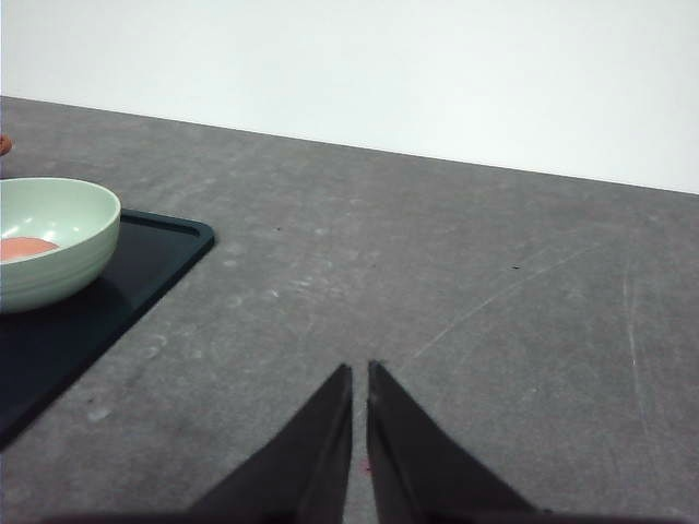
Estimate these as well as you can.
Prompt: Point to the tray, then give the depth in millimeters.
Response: (142, 273), 384 mm

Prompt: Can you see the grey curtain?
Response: No.

